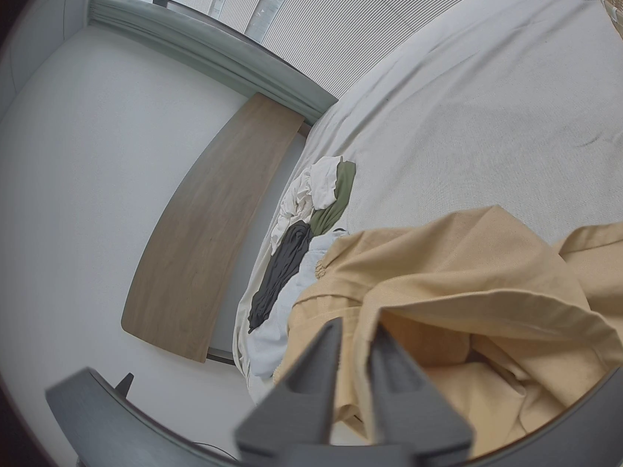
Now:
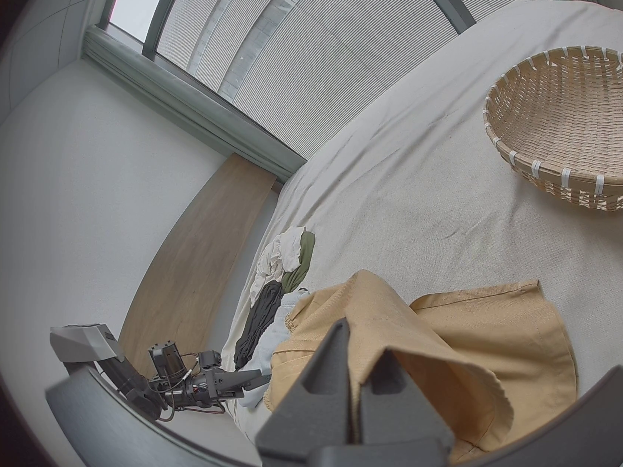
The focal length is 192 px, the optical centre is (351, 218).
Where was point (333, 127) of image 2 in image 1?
[371, 60]
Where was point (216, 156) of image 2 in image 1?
[237, 97]
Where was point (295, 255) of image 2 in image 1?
[329, 188]
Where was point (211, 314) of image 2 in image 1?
[230, 263]
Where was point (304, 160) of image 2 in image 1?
[335, 99]
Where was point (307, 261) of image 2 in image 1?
[345, 194]
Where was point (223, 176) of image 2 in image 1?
[245, 116]
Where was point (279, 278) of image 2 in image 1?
[308, 219]
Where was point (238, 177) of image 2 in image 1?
[262, 117]
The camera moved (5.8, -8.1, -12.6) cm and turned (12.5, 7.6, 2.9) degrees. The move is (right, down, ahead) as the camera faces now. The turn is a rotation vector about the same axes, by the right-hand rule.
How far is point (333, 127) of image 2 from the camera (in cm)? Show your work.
In image 1: (371, 60)
Lens distortion: too large to triangulate
Estimated depth ≈ 122.5 cm
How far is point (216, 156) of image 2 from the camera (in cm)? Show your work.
In image 1: (237, 97)
Lens distortion: too large to triangulate
Estimated depth ≈ 122.8 cm
